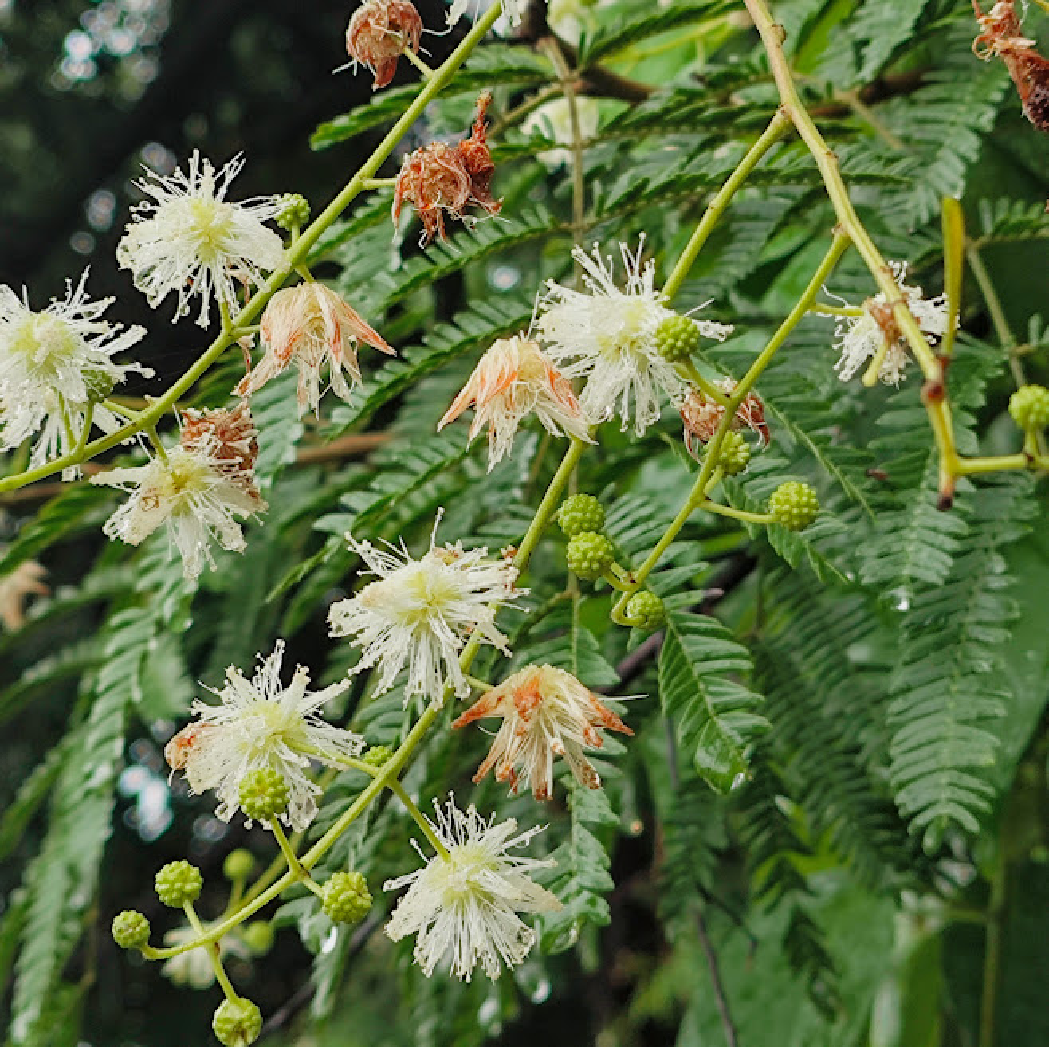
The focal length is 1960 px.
Query: How long would the flower cluster near 448,179 be if I held it up to a ruler (m)?
Result: 0.019 m.
Query: What's the actual width across the monjoleiro flower near 262,738 (m)?
Result: 0.022 m.
Query: How far from the camera would you say the flower cluster near 448,179 is (m)?
Result: 0.233 m.
Query: How broad is the flower cluster near 448,179 (m)?
Result: 0.012 m.
